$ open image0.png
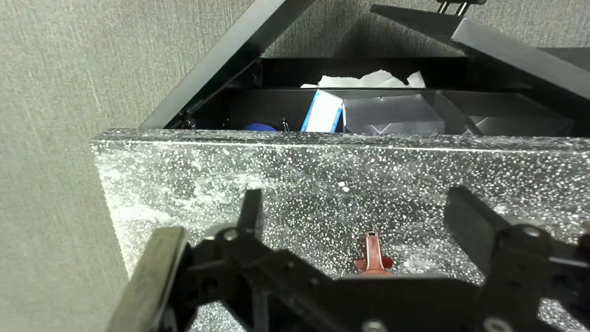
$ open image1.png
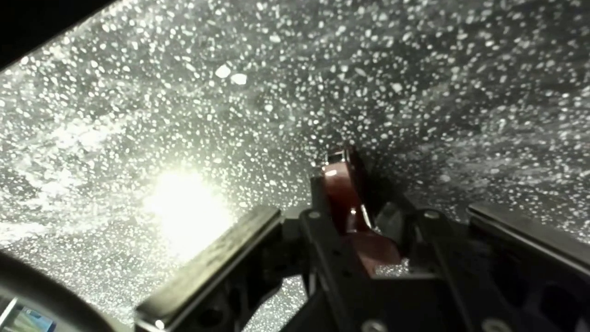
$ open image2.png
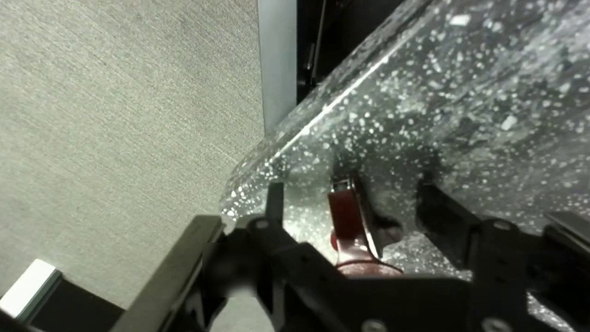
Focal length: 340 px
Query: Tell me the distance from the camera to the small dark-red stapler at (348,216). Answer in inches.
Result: 5.7 in
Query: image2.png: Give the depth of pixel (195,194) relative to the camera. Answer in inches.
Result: 54.0 in
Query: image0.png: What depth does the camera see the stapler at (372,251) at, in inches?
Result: 12.9 in
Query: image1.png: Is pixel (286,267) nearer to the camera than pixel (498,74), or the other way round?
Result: Pixel (286,267)
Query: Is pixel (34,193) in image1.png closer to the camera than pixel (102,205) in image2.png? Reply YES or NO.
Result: YES
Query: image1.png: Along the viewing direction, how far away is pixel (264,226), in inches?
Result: 4.6 in
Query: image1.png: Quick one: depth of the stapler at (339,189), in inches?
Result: 5.8 in
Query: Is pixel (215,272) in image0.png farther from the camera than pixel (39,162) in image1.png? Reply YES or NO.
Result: NO
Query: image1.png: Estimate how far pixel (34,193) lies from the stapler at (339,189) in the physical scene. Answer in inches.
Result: 7.5 in
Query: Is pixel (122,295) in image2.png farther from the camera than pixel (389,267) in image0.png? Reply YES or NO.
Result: YES
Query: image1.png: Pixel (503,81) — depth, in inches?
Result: 5.3 in
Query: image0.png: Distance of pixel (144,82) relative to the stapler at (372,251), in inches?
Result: 44.6 in
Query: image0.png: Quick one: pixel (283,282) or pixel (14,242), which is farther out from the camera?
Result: Pixel (14,242)
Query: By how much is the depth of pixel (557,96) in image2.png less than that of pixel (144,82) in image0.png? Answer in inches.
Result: 42.2 in
